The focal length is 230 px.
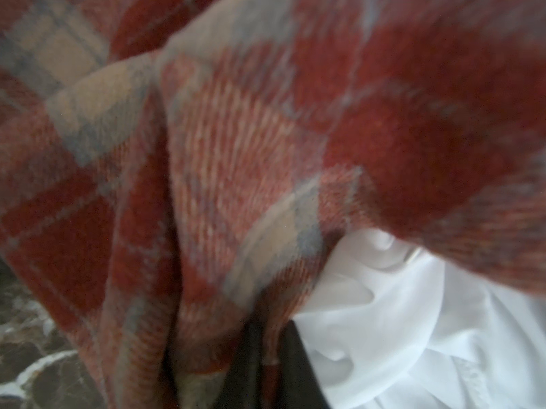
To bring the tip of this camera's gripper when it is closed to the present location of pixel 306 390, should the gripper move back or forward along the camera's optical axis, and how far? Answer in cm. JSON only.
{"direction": "back", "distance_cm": 3.3}

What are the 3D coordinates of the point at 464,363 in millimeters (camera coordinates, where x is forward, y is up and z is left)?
(92, -59, -76)

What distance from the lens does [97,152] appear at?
3.71 inches

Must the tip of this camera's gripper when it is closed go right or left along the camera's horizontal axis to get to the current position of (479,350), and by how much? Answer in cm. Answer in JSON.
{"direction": "right", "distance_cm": 8.1}

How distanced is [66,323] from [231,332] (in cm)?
8.1

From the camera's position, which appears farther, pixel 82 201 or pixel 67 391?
pixel 67 391

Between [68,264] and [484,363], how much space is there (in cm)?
17.3

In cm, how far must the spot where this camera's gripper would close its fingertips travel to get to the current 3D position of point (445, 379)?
7.7

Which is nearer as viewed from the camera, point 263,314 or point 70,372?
point 263,314

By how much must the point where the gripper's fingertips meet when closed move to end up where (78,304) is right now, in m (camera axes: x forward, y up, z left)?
(0.005, 0.010, 0.083)

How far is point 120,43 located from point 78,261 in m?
0.091

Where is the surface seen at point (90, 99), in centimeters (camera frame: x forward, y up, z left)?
(9.1, 4.0, 7.3)

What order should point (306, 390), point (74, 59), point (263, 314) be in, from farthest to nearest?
1. point (74, 59)
2. point (263, 314)
3. point (306, 390)

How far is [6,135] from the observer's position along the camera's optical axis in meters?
0.090

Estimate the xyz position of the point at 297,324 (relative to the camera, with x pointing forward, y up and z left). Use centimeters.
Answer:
(9.3, -4.5, -1.0)

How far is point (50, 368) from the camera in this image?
0.126 m

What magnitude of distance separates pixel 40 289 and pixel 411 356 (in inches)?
6.20

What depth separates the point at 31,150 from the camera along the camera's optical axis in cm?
9.1

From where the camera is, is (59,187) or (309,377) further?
(59,187)

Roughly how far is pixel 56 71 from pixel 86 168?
0.058 meters

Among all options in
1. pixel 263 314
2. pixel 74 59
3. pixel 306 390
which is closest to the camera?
pixel 306 390

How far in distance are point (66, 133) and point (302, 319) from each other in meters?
0.119

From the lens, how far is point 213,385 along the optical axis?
3.27 inches

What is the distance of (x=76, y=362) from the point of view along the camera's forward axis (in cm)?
12.6

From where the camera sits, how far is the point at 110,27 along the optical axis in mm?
109

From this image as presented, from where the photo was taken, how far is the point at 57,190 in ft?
0.309

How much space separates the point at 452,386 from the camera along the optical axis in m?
0.097
